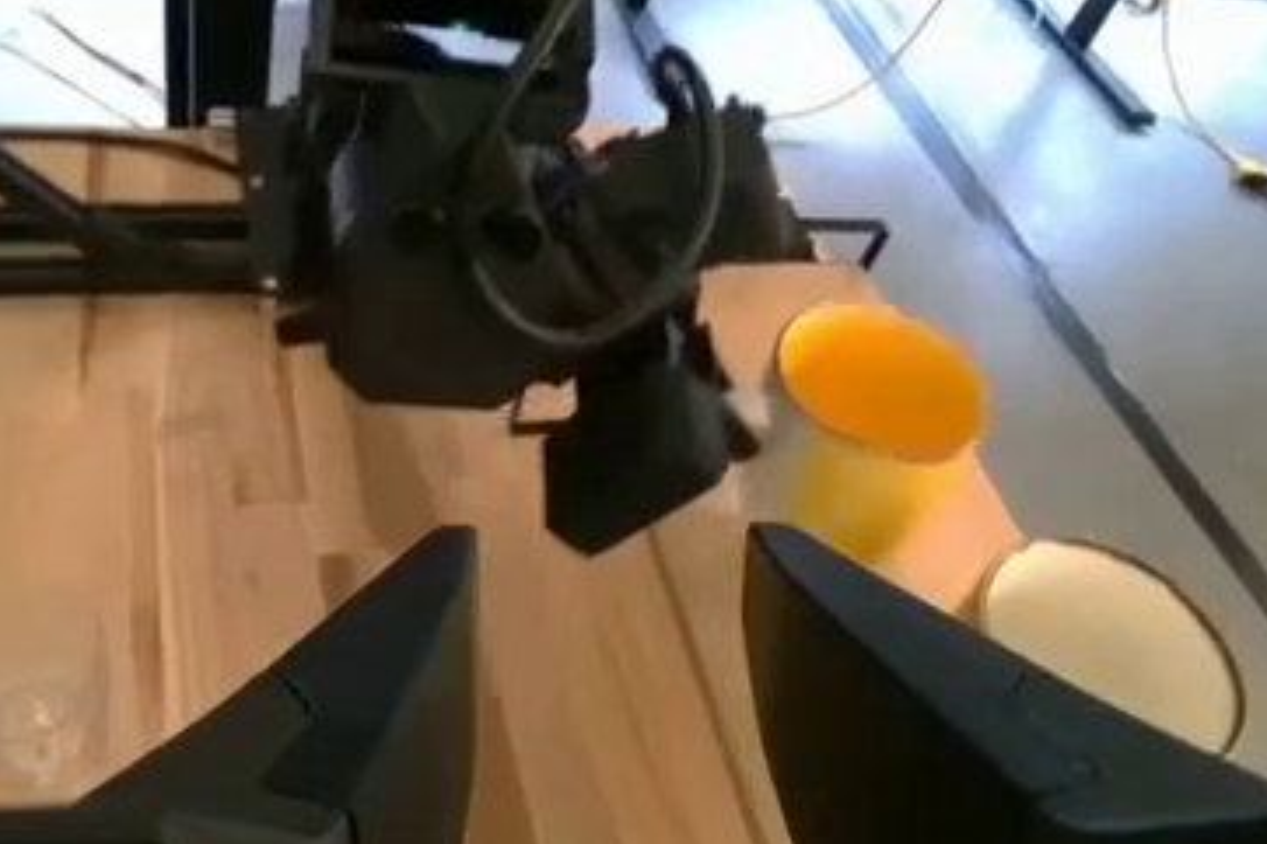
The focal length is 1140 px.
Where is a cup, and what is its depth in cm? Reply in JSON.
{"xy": [873, 390], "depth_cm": 45.6}
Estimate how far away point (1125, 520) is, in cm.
205.8
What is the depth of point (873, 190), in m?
2.662
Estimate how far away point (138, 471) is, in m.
0.674
